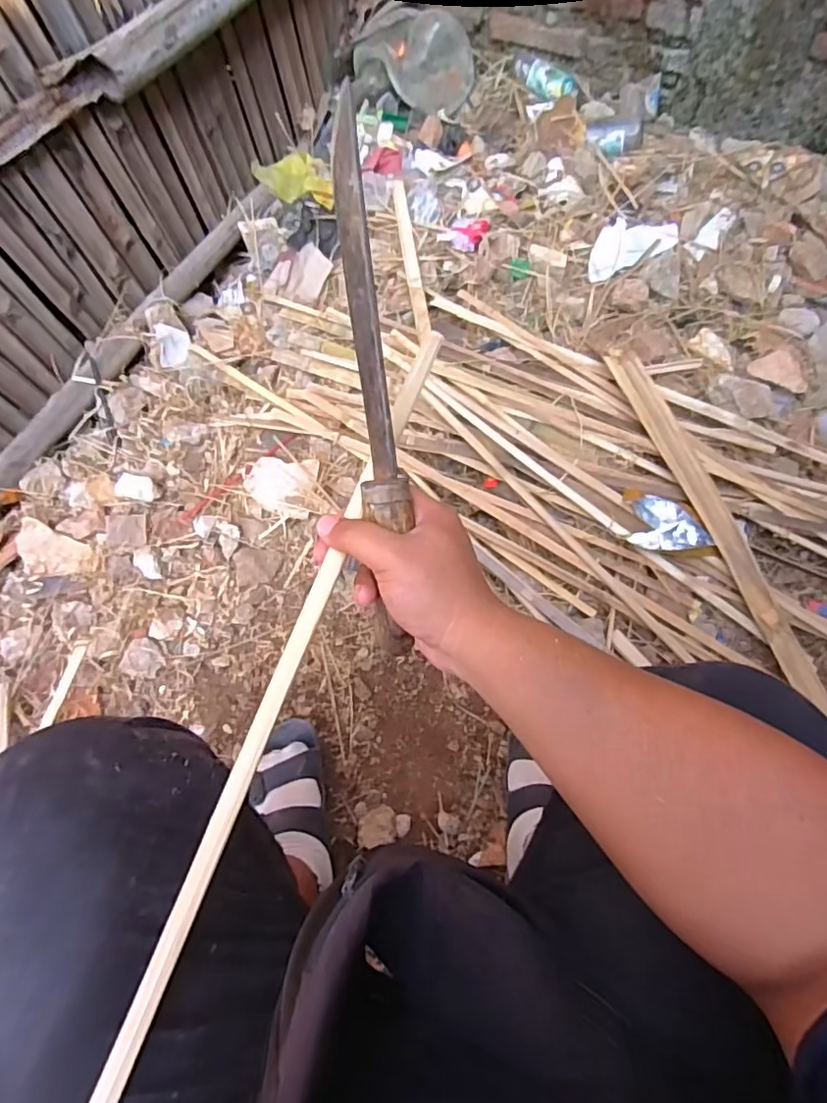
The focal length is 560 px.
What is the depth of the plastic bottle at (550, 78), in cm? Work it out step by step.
Edge pixels: (514, 60), (576, 96)
Real size ≈ 15.0 cm
Size in pixels = √((576 − 514)² + (96 − 60)²) = 72 px
Distance = focal length × real size / size in pixels = 560 × 15.0 / 72 = 116.7 cm
